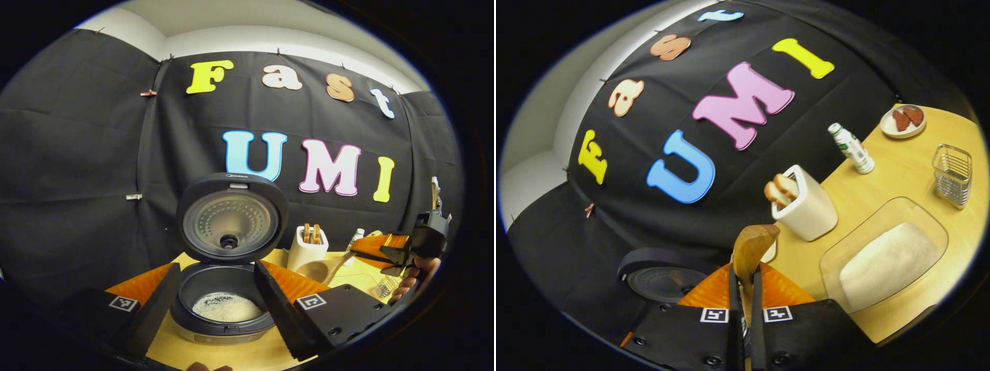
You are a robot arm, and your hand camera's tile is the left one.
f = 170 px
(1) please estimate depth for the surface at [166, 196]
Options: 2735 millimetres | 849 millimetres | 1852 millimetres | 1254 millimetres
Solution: 849 millimetres
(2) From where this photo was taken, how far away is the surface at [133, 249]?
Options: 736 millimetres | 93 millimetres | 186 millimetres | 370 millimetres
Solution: 736 millimetres
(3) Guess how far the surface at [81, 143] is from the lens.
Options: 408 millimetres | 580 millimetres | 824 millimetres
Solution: 408 millimetres
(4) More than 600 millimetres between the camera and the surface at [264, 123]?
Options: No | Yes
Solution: Yes
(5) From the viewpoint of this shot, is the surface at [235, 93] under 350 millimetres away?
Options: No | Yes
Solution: No
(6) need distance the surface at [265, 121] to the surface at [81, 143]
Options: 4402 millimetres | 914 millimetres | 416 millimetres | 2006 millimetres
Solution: 914 millimetres
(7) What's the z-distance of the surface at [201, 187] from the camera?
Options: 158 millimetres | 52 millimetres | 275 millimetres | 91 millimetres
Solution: 275 millimetres
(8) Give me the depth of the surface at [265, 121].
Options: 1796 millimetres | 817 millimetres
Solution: 817 millimetres
